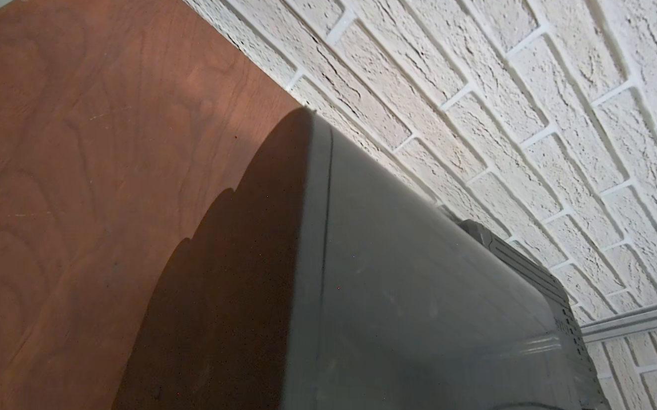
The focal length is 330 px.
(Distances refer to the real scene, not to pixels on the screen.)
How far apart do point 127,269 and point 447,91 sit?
0.423m

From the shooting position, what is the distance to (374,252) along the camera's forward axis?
0.365 ft

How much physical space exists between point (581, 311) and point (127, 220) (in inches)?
37.54

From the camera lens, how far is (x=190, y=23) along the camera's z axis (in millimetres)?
390

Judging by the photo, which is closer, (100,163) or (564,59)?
(100,163)

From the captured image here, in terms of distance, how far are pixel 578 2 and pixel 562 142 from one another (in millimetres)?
176

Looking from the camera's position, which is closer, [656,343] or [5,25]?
[5,25]

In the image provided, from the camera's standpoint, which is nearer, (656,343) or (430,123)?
(430,123)

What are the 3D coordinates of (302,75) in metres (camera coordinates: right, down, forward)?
(-0.035, -0.158, 0.473)

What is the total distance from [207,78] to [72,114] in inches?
5.58

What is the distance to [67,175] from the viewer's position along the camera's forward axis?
234 mm

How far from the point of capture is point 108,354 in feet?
0.648

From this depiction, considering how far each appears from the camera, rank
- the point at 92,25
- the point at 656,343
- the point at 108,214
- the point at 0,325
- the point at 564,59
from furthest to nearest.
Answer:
the point at 656,343 → the point at 564,59 → the point at 92,25 → the point at 108,214 → the point at 0,325

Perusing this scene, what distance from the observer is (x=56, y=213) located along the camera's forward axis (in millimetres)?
218

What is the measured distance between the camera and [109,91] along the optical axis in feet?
0.944

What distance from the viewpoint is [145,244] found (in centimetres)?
24.5

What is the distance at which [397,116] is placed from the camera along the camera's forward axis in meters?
0.498

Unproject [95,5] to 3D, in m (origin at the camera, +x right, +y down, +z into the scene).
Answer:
(-0.207, -0.163, 0.319)

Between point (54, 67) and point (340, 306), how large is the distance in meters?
0.301

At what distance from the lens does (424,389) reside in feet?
0.322

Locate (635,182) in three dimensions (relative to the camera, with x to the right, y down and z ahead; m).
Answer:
(0.475, -0.030, 0.530)

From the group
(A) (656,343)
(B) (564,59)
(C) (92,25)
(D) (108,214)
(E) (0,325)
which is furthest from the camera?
(A) (656,343)

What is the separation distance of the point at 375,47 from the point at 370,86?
0.047 m
